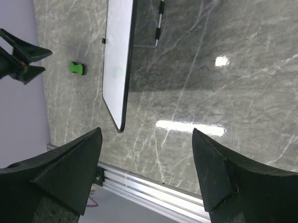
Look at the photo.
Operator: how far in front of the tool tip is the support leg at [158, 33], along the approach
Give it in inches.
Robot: 13.5
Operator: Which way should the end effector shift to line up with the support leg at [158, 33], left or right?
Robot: right
